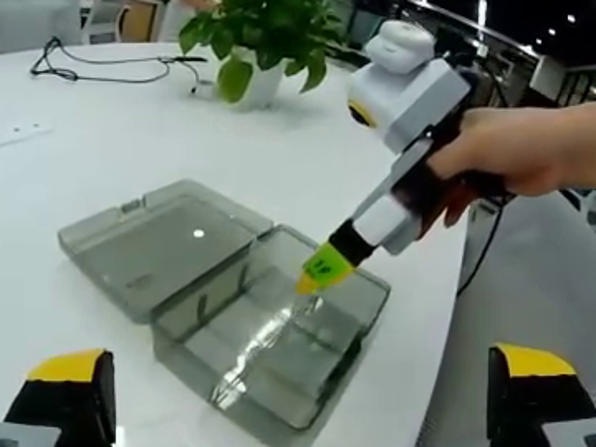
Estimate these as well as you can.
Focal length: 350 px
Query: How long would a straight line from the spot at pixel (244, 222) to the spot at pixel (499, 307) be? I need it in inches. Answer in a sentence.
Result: The direct distance between the spot at pixel (244, 222) and the spot at pixel (499, 307) works out to 11.2 in.
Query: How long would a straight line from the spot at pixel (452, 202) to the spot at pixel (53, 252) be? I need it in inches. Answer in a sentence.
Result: The direct distance between the spot at pixel (452, 202) and the spot at pixel (53, 252) works out to 13.1 in.
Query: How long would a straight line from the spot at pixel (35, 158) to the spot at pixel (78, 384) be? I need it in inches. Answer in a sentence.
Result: The direct distance between the spot at pixel (35, 158) and the spot at pixel (78, 384) works out to 16.1 in.
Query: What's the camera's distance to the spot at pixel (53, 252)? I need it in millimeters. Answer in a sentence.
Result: Along the camera's viewing axis, the spot at pixel (53, 252) is 254 mm out.
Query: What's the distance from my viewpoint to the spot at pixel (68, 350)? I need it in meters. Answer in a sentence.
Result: The spot at pixel (68, 350) has a depth from the camera of 0.194 m.
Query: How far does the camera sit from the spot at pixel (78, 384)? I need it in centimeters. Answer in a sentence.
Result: In this image, the depth of the spot at pixel (78, 384) is roughly 7.2 cm.
